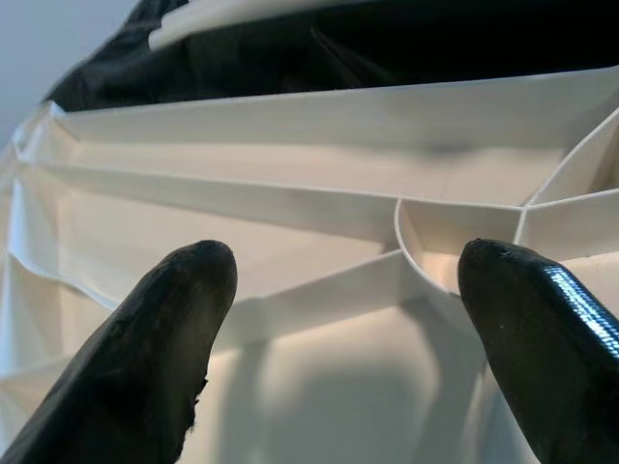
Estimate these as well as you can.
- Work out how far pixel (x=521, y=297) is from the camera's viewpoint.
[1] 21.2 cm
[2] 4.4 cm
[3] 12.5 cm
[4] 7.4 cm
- 4
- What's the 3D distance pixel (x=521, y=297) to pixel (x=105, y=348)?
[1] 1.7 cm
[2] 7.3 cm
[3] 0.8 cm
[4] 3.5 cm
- 2
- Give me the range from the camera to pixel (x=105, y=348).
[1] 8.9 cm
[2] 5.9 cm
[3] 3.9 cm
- 2
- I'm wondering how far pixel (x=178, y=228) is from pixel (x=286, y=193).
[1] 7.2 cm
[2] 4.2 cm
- 1
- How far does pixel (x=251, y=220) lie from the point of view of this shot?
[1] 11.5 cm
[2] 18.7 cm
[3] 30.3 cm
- 2
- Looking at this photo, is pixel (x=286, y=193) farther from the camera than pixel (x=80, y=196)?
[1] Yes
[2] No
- 2
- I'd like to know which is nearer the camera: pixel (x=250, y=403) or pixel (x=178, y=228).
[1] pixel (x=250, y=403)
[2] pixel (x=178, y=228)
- 1
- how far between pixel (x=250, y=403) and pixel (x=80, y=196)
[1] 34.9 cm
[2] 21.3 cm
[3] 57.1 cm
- 2
